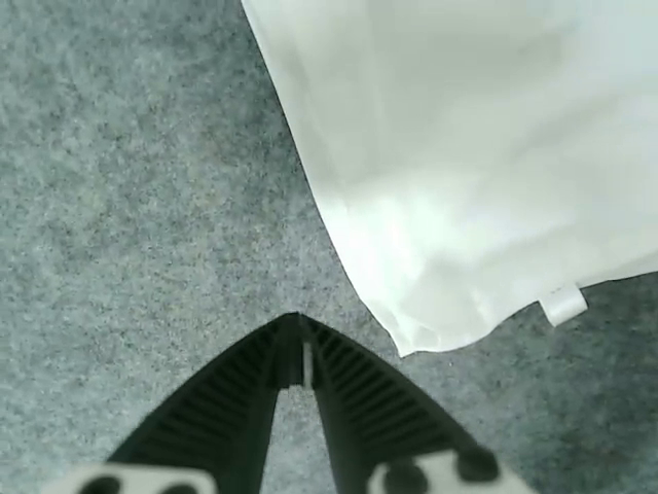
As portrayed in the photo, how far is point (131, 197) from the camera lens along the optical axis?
0.161 m

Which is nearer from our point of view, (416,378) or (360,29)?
(360,29)

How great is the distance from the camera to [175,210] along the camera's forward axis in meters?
0.163

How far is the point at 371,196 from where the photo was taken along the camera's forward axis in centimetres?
16.2

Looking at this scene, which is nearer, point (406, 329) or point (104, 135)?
point (104, 135)

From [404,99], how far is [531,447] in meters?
0.163

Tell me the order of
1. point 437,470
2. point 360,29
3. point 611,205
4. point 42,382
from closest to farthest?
point 437,470 < point 360,29 < point 611,205 < point 42,382

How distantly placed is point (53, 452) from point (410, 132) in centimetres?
20.3

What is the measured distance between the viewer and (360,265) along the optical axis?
0.566 feet

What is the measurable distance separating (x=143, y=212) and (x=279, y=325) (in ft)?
0.248

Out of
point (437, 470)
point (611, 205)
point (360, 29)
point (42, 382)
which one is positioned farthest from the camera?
point (42, 382)

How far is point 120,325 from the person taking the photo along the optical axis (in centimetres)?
18.1

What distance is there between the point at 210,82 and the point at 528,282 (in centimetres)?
13.4

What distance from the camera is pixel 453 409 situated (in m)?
0.200

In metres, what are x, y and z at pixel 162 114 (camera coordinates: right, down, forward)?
(-0.053, -0.043, 0.151)

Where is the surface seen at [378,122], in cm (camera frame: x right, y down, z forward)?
(1.7, -4.1, 15.2)

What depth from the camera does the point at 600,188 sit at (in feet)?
0.533

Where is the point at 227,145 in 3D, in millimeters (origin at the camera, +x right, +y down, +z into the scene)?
(-33, -34, 155)

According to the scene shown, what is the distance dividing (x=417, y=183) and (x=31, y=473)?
21.4cm

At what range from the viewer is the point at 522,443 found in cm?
20.7

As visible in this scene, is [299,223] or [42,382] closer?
[299,223]

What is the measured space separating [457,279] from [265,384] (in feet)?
0.326

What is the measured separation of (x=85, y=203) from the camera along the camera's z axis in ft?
0.531
